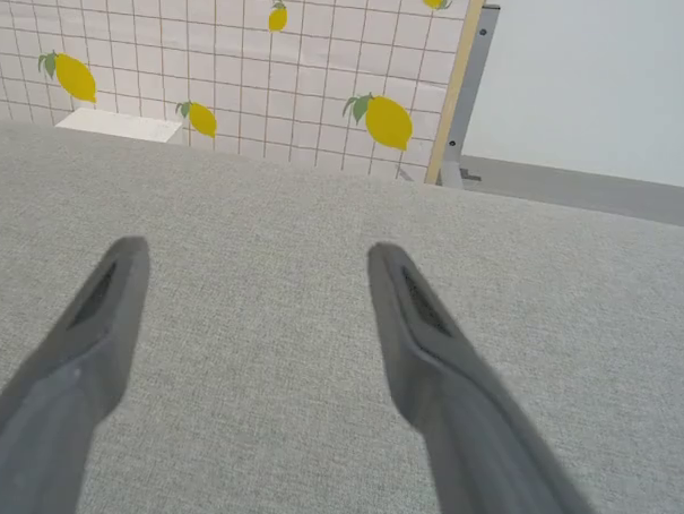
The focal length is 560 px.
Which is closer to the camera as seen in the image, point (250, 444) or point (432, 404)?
point (432, 404)

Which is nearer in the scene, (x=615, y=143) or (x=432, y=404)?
(x=432, y=404)

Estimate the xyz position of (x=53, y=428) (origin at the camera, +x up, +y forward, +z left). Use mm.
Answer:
(-22, 68, 36)

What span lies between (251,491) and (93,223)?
0.21 metres

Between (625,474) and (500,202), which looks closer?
(625,474)

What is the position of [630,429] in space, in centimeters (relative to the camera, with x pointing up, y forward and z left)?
(-8.0, 29.9, -13.4)

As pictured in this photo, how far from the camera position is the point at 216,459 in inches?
9.75

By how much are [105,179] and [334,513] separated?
0.29 metres

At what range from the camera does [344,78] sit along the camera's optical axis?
2.978ft

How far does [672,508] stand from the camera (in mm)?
271

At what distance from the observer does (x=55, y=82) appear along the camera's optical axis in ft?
3.15

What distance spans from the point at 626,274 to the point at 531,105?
2.485 feet

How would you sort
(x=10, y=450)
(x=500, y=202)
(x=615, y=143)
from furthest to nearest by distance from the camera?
(x=615, y=143) → (x=500, y=202) → (x=10, y=450)

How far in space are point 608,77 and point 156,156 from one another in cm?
88.8

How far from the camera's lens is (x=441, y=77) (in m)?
0.89

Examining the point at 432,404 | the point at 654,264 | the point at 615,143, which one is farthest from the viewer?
the point at 615,143

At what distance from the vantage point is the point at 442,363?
0.09m

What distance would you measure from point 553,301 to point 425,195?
13.2 cm

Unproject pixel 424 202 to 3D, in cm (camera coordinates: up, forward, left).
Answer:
(4.3, 45.0, -6.3)

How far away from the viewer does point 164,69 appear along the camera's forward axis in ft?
3.04

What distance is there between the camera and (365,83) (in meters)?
0.91

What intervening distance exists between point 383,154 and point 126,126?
46.3 cm

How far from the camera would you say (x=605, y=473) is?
10.90 inches
